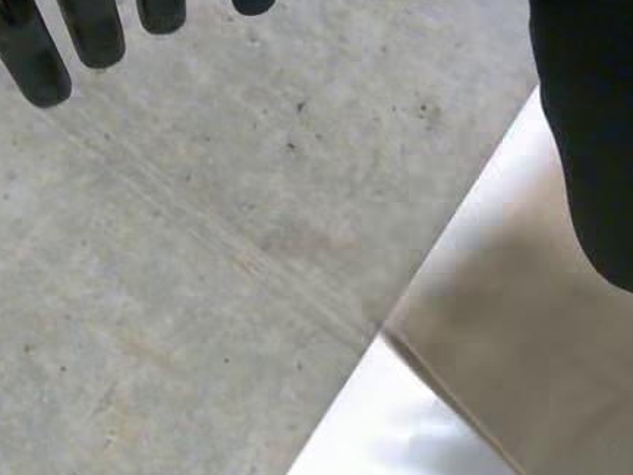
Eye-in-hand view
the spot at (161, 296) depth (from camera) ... 44.0 centimeters
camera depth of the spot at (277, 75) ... 51.1 centimeters
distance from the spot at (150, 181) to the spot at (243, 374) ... 17.2 centimeters
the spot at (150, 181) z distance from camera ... 45.9 centimeters
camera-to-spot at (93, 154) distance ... 45.1 centimeters
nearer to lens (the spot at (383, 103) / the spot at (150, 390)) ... the spot at (150, 390)
